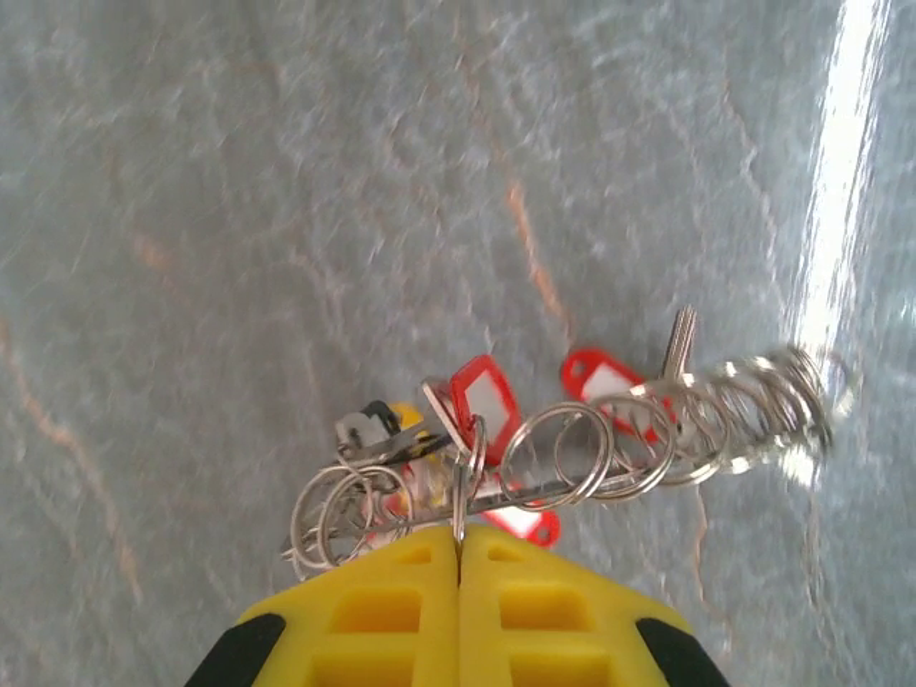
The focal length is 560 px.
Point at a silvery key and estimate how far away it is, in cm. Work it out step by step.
Pixel: (681, 341)
Edge pixels: (671, 380), (690, 305)
Size in the image = sqrt((690 - 671)^2 + (380 - 305)^2) = 77 px
Physical size ≈ 3.0 cm
Depth = focal length * physical size / size in the image = 560 * 3.0 / 77 = 21.8 cm
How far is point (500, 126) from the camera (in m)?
0.22
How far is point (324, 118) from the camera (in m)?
0.23
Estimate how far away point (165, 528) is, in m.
0.29
